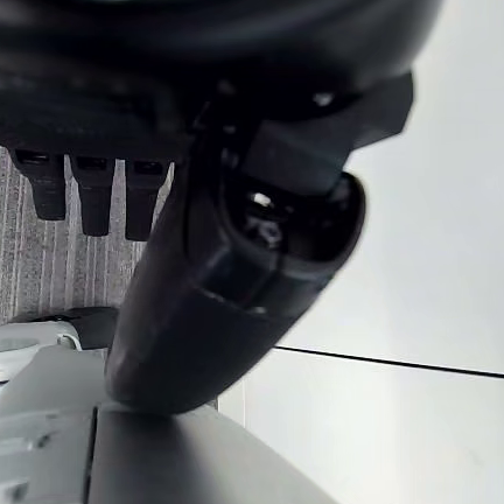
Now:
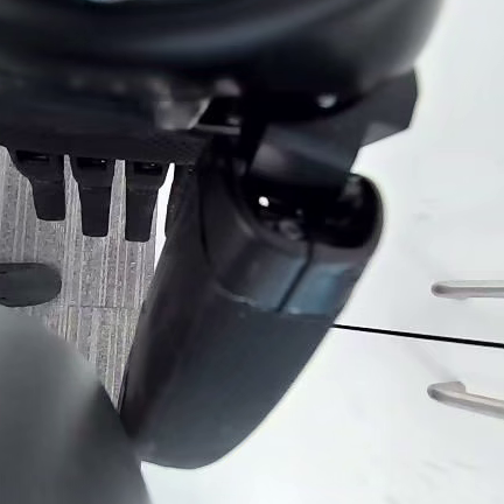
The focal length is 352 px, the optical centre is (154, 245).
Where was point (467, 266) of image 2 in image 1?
out of view
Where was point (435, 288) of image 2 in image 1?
out of view
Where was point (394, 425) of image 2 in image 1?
out of view
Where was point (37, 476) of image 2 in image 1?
out of view
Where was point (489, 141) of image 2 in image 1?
out of view
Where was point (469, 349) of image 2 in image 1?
out of view
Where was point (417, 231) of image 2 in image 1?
out of view
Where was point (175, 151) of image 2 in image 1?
on the gripper
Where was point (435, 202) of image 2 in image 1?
out of view
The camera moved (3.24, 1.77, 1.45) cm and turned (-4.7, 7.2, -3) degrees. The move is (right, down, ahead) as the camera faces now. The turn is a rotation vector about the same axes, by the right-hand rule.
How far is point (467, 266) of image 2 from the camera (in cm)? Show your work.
Match in image 1: out of view, so can't triangulate
Depth by eye ~ 21.3 cm
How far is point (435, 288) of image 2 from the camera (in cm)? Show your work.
Match in image 1: out of view, so can't triangulate
Depth by eye ~ 23.0 cm
